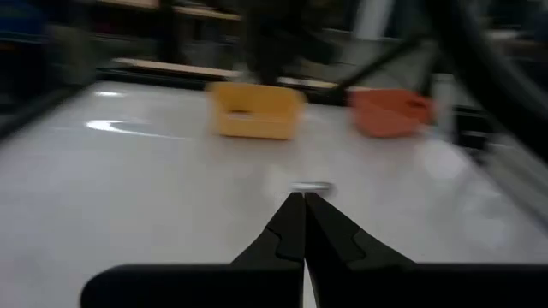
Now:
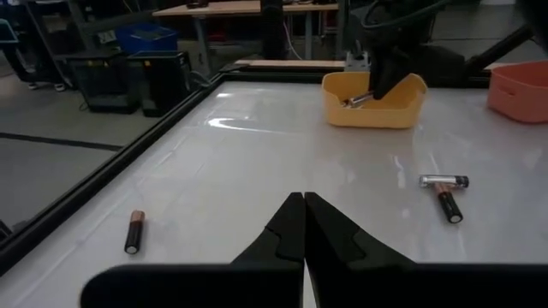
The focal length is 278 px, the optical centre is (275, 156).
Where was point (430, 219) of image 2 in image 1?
hidden
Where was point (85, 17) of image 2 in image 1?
out of view
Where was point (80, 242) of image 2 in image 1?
out of view
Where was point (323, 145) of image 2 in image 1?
[208, 154]
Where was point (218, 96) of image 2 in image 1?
[96, 95]
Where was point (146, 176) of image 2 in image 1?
out of view
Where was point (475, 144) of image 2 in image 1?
[340, 154]
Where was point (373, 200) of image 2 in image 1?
[252, 207]
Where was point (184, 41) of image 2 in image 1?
[57, 26]
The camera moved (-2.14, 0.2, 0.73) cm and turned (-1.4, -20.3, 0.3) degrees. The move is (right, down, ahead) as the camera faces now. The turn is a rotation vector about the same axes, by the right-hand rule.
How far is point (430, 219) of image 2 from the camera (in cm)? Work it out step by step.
Same point in image 1: hidden, so can't triangulate
Depth ≈ 28.1 cm
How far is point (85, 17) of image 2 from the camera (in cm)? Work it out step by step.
Same point in image 1: out of view, so can't triangulate
Depth ≈ 302.8 cm
